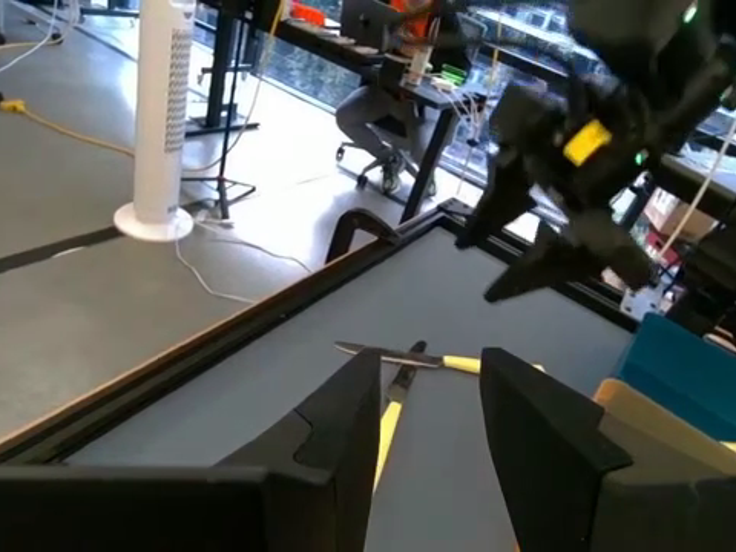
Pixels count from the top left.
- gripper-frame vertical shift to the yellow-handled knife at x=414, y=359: 17.9 centimetres down
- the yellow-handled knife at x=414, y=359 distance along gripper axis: 32.8 centimetres
